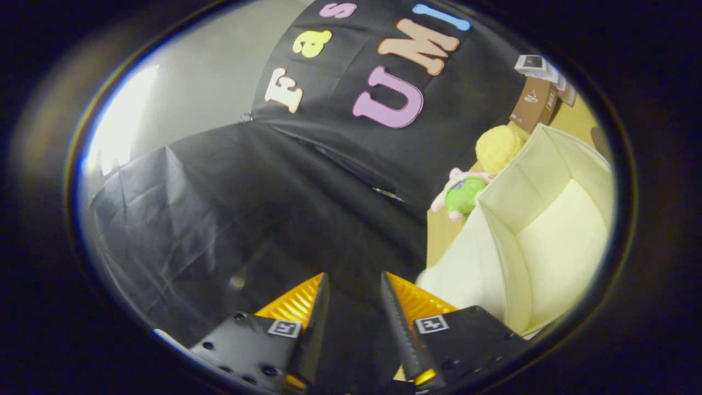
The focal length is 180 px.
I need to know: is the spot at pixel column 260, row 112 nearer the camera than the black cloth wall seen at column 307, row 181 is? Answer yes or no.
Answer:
No
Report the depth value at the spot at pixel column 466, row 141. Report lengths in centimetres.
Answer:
69.1 centimetres
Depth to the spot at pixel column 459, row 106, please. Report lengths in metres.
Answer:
0.594 metres
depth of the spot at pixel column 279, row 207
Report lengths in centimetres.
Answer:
67.0 centimetres
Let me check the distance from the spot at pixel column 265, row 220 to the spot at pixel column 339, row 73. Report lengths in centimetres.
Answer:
86.8 centimetres
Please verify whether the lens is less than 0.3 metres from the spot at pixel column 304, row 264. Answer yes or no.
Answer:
No
